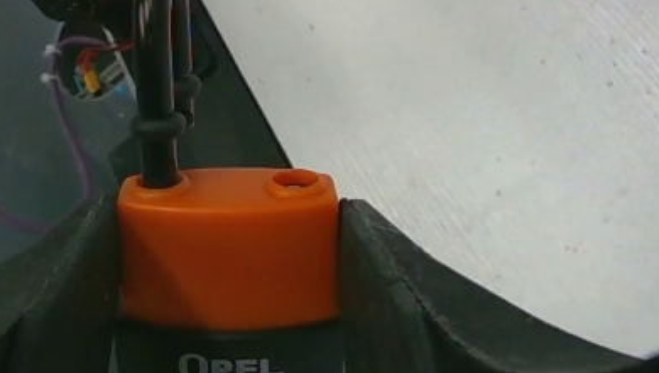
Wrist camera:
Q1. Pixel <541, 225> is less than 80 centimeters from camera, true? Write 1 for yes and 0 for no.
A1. 1

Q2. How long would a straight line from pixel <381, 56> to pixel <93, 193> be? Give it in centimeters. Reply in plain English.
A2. Estimated: 26.2 centimeters.

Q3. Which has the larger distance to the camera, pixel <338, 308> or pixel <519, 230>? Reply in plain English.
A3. Pixel <519, 230> is further away.

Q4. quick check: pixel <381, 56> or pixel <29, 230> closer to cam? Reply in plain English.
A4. Pixel <381, 56>, I think.

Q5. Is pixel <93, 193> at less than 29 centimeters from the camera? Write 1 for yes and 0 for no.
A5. 0

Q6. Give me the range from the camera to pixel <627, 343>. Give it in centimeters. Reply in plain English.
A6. I'd estimate 42.4 centimeters.

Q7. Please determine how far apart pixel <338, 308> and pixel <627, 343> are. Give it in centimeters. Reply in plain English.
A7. Around 33.0 centimeters, point to point.

